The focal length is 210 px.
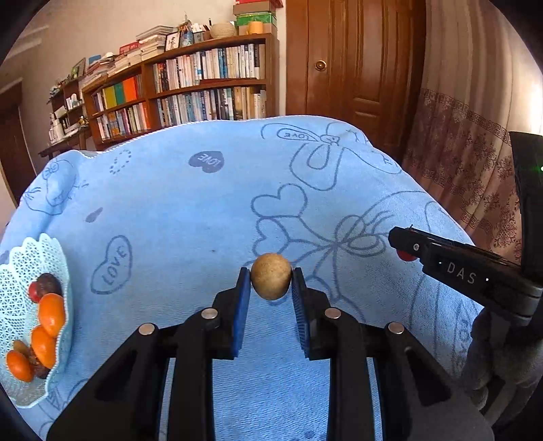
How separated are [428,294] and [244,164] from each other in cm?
31.6

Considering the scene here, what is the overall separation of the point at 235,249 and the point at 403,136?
1.391 meters

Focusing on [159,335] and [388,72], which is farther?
[388,72]

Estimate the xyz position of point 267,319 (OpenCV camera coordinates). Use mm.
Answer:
(-1, 79, 157)

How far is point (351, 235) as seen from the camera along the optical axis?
0.223m

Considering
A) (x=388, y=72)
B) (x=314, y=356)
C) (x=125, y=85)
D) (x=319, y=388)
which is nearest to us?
(x=314, y=356)

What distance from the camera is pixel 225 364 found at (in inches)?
5.04

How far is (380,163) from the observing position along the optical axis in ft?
1.140

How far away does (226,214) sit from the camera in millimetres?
244

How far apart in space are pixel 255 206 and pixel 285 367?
0.183 metres

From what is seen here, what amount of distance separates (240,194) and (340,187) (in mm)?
143

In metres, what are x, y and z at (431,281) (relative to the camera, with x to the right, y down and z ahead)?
(0.179, 0.065, 0.173)

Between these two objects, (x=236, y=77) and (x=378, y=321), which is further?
(x=236, y=77)

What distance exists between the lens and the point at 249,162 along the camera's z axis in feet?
1.095

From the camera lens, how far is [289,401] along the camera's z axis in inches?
4.22

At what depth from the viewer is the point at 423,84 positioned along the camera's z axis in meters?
0.689

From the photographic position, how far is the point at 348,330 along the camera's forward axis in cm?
6.3
